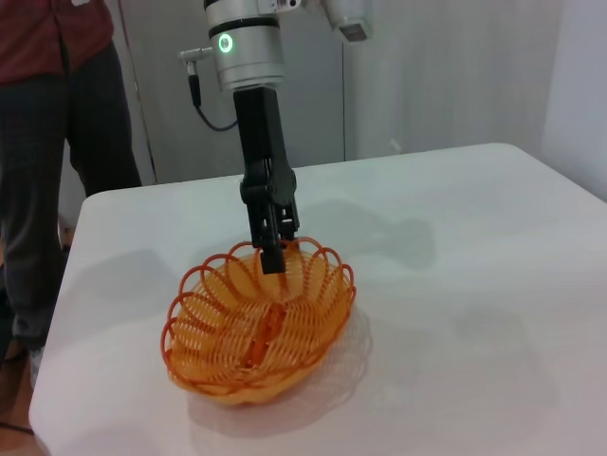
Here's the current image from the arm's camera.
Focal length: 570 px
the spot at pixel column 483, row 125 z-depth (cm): 98.5
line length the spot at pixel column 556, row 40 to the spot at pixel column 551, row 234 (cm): 29.6
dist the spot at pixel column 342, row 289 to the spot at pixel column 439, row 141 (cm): 76.4
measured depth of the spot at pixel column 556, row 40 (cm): 76.7
